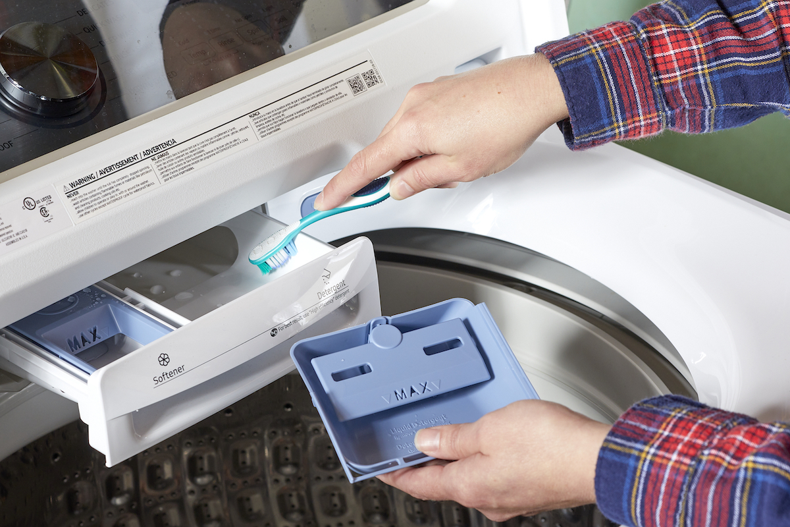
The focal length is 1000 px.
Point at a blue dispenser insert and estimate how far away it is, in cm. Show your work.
Pixel: (407, 381)
Endpoints: (316, 408), (511, 351)
Size in pixels = sqrt((511 - 316)**2 + (408 - 351)**2) = 203 px
Physical size ~ 12.3 cm
Distance = focal length * physical size / size in pixels = 1000 * 12.3 / 203 = 60.6 cm
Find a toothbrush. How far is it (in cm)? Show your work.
Pixel: (286, 234)
Endpoints: (249, 261), (388, 181)
Size in pixels = sqrt((388 - 249)**2 + (261 - 181)**2) = 160 px
Physical size ~ 10.5 cm
Distance = focal length * physical size / size in pixels = 1000 * 10.5 / 160 = 65.6 cm
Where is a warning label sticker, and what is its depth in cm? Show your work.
Pixel: (214, 139)
Endpoints: (66, 205), (376, 68)
Size in pixels = sqrt((376 - 66)**2 + (205 - 68)**2) = 339 px
Physical size ~ 19.9 cm
Distance = focal length * physical size / size in pixels = 1000 * 19.9 / 339 = 58.7 cm
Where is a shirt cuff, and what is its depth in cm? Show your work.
Pixel: (605, 85)
Endpoints: (584, 31), (625, 138)
Size in pixels = sqrt((625 - 584)**2 + (138 - 31)**2) = 115 px
Physical size ~ 7.2 cm
Distance = focal length * physical size / size in pixels = 1000 * 7.2 / 115 = 62.6 cm
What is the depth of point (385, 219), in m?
0.737
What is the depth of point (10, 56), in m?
0.564
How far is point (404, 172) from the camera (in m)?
0.655
